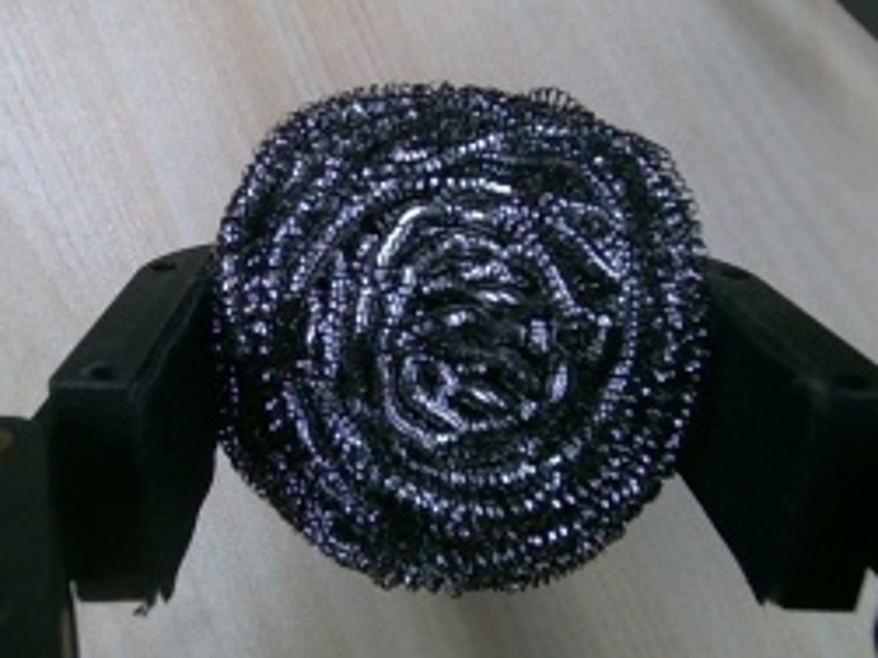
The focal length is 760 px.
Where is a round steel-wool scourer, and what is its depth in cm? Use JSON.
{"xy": [463, 302], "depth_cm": 7.8}
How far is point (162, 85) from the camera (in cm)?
15.4
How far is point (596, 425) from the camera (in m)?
0.080
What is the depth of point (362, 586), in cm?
14.6
